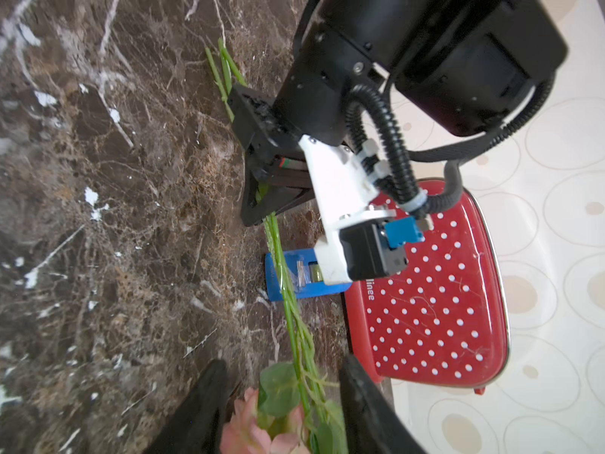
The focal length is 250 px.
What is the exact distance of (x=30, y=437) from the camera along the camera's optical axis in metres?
0.125

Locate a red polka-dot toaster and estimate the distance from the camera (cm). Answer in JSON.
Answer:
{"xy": [431, 298], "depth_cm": 32.8}

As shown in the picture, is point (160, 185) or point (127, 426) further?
point (160, 185)

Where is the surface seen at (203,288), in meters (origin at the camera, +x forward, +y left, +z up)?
(0.220, 0.089, -0.051)

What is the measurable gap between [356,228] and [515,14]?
122 mm

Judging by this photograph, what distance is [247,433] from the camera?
0.182m

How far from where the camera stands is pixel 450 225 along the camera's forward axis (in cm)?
32.5

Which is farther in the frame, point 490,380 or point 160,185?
point 490,380

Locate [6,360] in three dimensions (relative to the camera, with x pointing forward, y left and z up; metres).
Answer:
(0.123, 0.157, -0.066)

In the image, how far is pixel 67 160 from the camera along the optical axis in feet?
0.513

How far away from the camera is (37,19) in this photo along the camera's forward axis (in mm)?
155

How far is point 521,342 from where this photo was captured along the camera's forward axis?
1.450ft

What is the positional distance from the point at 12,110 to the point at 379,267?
23.4cm

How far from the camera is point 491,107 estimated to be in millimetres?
160

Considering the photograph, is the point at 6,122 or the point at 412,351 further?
the point at 412,351

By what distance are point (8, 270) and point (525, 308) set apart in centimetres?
62.0

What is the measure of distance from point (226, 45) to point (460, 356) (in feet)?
1.444

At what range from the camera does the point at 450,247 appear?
32.2 centimetres
